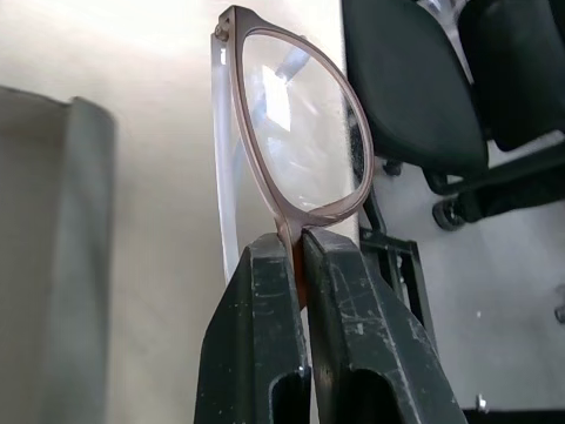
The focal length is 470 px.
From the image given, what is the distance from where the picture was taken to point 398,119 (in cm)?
82.0

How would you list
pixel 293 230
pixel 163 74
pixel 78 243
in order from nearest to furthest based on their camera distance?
1. pixel 293 230
2. pixel 78 243
3. pixel 163 74

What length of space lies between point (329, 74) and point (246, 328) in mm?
106

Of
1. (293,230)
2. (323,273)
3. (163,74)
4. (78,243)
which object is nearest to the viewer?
(323,273)

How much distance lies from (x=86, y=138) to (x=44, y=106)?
23mm

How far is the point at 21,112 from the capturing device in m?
0.157

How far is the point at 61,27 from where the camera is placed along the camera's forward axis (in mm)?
194

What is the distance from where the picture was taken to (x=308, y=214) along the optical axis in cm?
11.6

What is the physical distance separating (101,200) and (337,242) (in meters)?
0.096

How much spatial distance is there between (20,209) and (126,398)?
7.6cm

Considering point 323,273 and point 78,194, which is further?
point 78,194

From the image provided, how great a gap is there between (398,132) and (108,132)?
0.708 m

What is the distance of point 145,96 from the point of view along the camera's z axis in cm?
20.9

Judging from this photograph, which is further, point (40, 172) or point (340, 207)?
point (40, 172)

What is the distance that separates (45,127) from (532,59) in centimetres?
97.2

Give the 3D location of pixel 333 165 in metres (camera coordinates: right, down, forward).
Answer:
(0.015, -0.014, 0.138)

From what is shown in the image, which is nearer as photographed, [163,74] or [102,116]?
[102,116]

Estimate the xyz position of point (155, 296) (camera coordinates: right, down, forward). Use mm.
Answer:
(-49, 33, 177)

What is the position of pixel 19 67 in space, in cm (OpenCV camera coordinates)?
(-10.5, -5.8, 17.5)

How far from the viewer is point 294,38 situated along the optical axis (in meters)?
0.144

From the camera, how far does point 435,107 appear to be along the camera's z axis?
886 millimetres

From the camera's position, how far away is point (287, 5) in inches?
12.31

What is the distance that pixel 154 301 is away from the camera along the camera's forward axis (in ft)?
0.577
